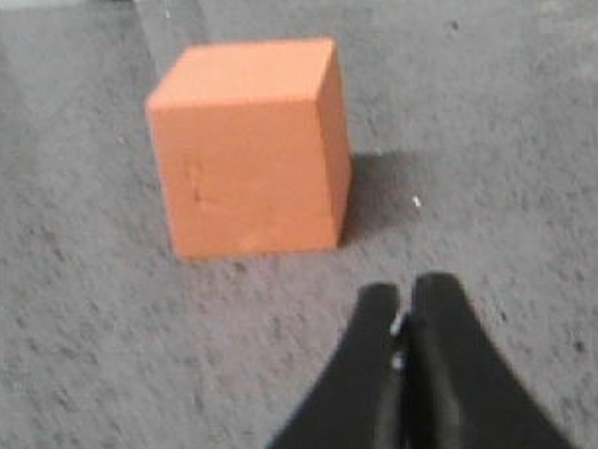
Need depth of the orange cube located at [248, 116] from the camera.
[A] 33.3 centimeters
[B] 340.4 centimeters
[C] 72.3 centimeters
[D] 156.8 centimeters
[A]
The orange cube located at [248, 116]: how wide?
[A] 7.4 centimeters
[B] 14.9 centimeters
[A]
